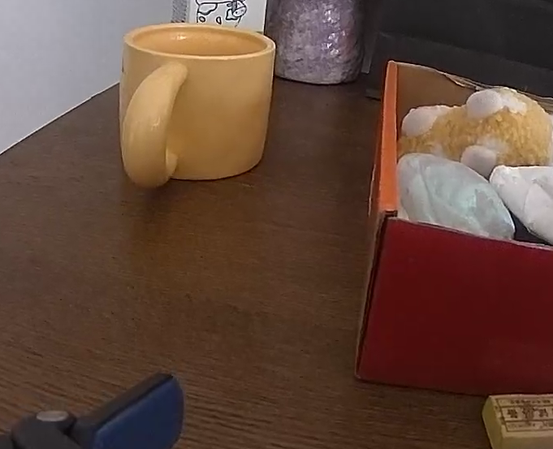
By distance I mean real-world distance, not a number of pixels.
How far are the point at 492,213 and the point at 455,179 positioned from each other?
0.021 meters

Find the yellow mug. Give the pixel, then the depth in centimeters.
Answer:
[193, 113], 33.9 centimeters

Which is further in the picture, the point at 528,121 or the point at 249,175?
the point at 249,175

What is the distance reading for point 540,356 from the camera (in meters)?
0.202

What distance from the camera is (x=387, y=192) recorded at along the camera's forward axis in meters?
0.205

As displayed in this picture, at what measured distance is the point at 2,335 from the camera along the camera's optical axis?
227 mm

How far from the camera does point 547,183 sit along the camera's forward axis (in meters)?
0.252

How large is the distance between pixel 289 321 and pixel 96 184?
16.0cm

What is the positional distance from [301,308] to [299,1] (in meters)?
0.373

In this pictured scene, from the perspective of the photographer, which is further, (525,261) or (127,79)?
(127,79)

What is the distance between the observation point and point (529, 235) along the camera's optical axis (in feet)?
0.816

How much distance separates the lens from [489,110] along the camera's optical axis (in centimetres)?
30.8

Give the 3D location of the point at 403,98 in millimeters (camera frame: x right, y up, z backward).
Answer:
(83, 84, -391)

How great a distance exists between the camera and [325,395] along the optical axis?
218mm

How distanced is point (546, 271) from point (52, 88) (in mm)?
741

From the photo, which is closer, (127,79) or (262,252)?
(262,252)

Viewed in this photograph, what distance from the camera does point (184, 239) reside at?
1.004 feet

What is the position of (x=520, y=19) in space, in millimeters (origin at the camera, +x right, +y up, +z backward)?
(215, 188, -495)
